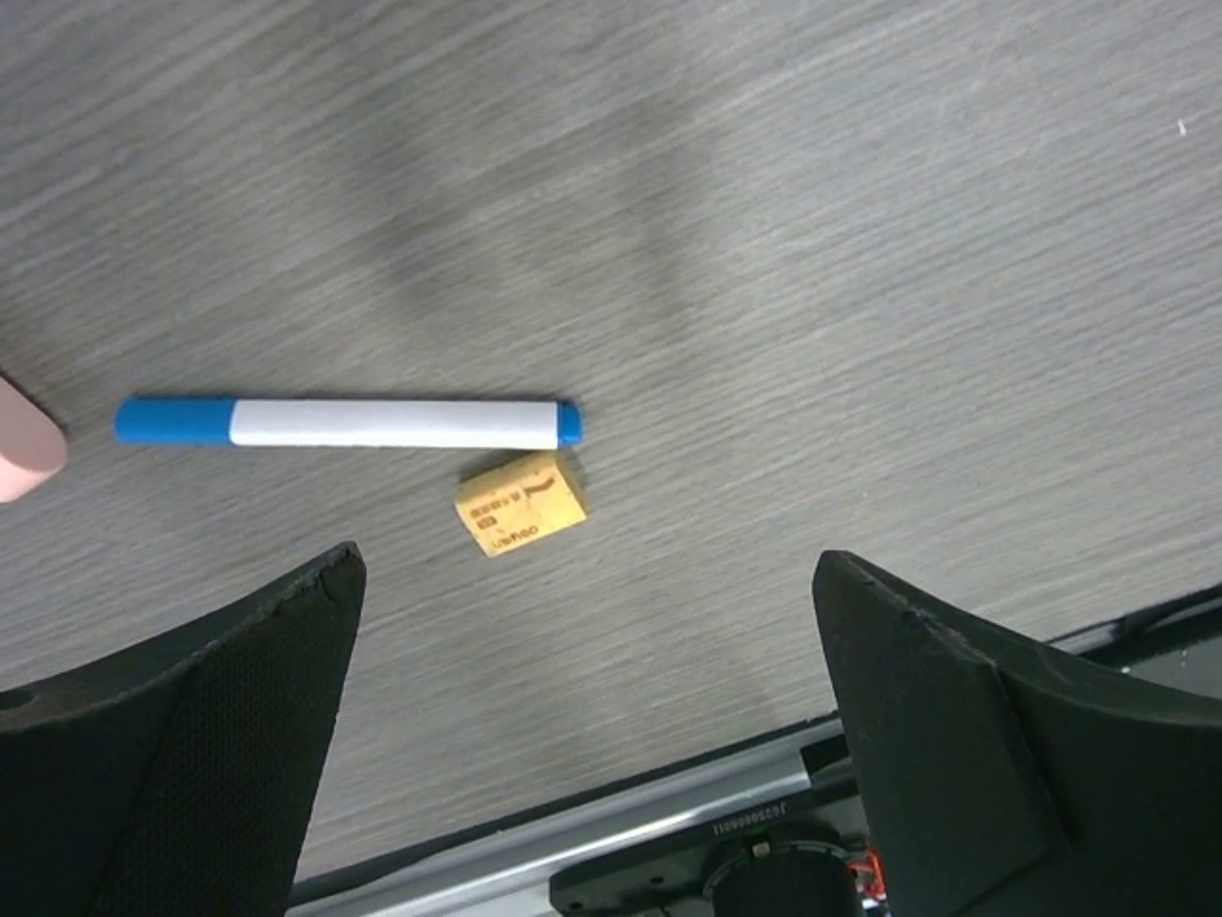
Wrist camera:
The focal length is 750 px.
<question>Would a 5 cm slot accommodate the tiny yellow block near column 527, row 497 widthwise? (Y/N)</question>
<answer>Y</answer>
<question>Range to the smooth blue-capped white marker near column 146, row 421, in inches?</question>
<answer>7.7 in</answer>
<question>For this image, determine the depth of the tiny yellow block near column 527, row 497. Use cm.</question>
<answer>21.1 cm</answer>
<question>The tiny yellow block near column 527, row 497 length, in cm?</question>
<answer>3.4 cm</answer>
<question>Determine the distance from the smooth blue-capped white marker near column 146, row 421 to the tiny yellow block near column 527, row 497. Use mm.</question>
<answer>102 mm</answer>
